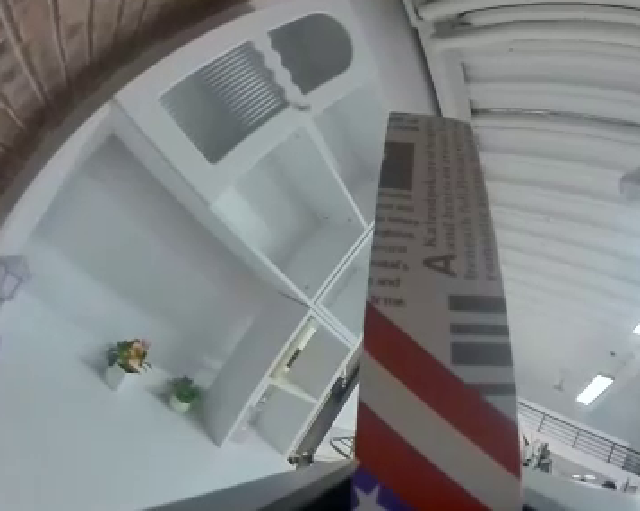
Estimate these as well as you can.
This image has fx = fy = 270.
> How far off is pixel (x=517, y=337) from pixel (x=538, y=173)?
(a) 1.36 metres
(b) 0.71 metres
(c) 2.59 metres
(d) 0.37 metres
(c)
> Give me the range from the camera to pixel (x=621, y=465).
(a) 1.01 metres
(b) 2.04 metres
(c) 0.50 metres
(b)
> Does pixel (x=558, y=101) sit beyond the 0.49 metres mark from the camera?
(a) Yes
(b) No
(a)
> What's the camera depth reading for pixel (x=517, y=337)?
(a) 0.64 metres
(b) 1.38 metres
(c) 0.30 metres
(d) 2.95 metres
(d)
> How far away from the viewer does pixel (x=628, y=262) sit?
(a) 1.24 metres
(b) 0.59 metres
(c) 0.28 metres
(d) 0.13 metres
(a)
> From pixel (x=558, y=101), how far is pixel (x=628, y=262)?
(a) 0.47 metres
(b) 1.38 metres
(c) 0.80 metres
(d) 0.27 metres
(b)
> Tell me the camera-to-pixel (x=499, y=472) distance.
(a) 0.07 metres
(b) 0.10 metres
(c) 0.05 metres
(c)
